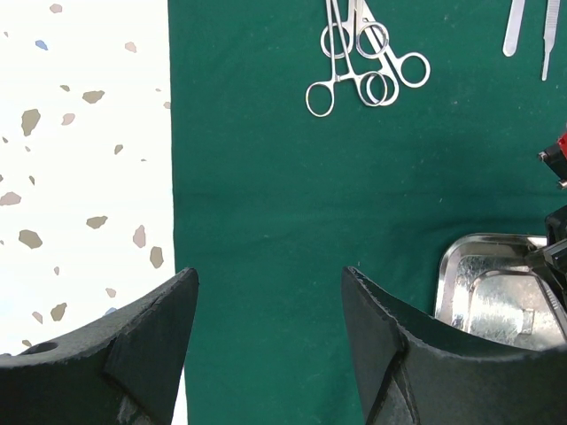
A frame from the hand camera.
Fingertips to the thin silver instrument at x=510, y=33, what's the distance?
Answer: Something like 29.5 centimetres.
